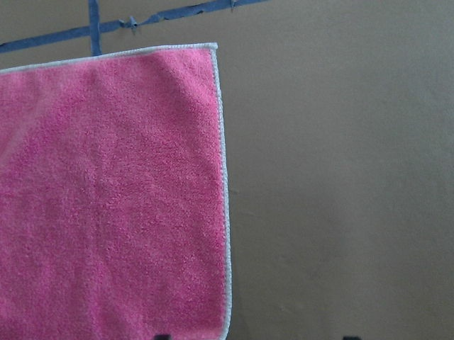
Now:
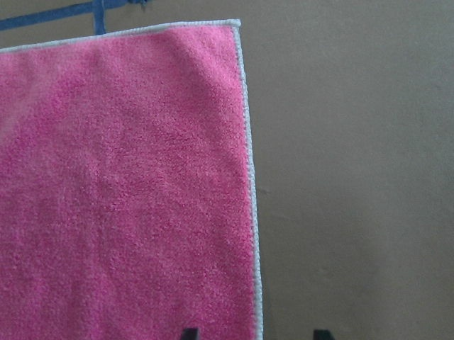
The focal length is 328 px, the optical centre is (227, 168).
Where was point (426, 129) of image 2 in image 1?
[372, 139]
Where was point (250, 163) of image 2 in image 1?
[223, 168]
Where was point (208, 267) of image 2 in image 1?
[188, 255]
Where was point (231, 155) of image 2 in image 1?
[207, 161]
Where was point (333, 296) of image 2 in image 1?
[290, 279]
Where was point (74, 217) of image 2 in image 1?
[76, 213]
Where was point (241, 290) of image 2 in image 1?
[214, 274]
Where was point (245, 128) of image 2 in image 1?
[219, 138]
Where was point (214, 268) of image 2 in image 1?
[192, 256]
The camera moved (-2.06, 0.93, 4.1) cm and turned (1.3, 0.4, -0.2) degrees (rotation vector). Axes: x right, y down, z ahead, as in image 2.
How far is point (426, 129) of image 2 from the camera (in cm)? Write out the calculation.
In image 1: (372, 139)
Lens distortion: small
Corrected for the turn = (372, 139) rotated by (-1.3, -0.4, 0.2) degrees = (369, 147)
Shift in x = 369 - 426 = -57 px
Pixels from centre = 369 - 227 = 142 px
Depth = (focal length · move right - pixels from centre · move ahead) / shift = (328 · (-2.06) - 142 · 4.1) / (-57) = (-675.68 - 582.2) / (-57) = -1257.88 / (-57) = 22.1 cm
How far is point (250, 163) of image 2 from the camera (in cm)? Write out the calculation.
In image 1: (223, 168)
Lens distortion: small
Corrected for the turn = (223, 168) rotated by (-1.3, -0.4, 0.2) degrees = (221, 175)
Shift in x = 221 - 250 = -29 px
Pixels from centre = 221 - 227 = -6 px
Depth = (focal length · move right - pixels from centre · move ahead) / shift = (328 · (-2.06) - (-6) · 4.1) / (-29) = (-675.68 - (-24.6)) / (-29) = -651.08 / (-29) = 22.5 cm
